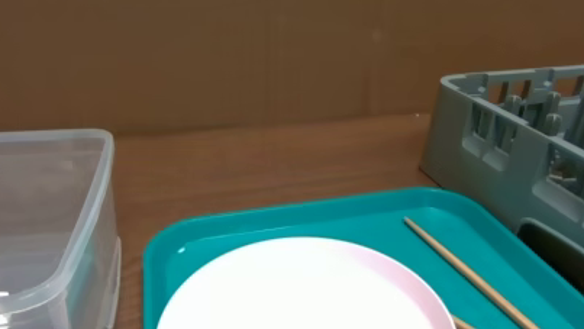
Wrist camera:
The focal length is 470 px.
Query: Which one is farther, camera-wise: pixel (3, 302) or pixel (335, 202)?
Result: Checking pixel (3, 302) against pixel (335, 202), the farther from the camera turns out to be pixel (335, 202).
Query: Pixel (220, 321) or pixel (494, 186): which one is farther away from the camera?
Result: As for pixel (220, 321) and pixel (494, 186), the farther away is pixel (494, 186).
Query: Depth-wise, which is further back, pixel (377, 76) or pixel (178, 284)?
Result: Ranking pixel (377, 76) and pixel (178, 284) by depth, the farther comes out as pixel (377, 76).
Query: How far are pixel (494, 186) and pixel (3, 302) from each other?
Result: Between pixel (494, 186) and pixel (3, 302), the distance is 39.2 centimetres.
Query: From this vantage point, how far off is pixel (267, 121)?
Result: The distance from the camera to pixel (267, 121) is 63.7 centimetres.
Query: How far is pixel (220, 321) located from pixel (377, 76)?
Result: The distance of pixel (220, 321) from pixel (377, 76) is about 43.7 centimetres.
